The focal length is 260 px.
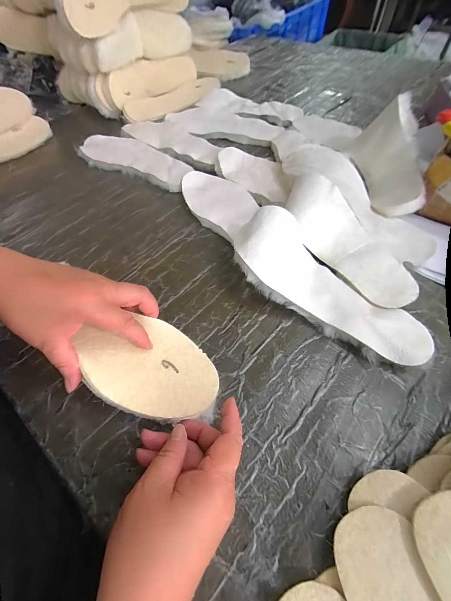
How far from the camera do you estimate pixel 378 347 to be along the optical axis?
0.868 ft

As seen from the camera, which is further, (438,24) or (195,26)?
(438,24)

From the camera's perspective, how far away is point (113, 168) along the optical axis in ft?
1.67

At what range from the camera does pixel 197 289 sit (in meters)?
0.34

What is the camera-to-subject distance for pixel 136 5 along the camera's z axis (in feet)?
1.81

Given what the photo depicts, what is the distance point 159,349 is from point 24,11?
2.728 feet

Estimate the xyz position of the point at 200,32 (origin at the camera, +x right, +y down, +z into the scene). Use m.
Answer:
(-0.087, -0.928, 0.887)

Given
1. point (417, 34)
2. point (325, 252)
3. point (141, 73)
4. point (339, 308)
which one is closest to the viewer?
point (339, 308)

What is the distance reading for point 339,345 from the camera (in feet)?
0.94

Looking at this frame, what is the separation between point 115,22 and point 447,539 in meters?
0.90

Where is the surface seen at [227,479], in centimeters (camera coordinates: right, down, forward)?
(0.1, 12.2, 17.5)

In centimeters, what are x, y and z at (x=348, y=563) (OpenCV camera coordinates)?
(8.4, 18.0, 17.5)

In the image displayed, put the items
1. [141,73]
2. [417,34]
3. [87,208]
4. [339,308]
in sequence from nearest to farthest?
[339,308], [87,208], [141,73], [417,34]

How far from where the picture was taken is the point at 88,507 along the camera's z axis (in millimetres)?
214

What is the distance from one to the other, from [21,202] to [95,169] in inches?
5.87

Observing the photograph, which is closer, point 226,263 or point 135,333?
point 135,333

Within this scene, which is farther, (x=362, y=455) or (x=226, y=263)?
(x=226, y=263)

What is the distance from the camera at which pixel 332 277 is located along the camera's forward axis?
327 mm

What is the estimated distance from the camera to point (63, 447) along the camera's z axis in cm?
24.0

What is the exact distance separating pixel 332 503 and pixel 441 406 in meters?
0.14

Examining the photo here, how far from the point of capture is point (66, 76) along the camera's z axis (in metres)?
0.64

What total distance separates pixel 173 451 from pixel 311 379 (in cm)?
15.3

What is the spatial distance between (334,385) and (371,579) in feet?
0.45
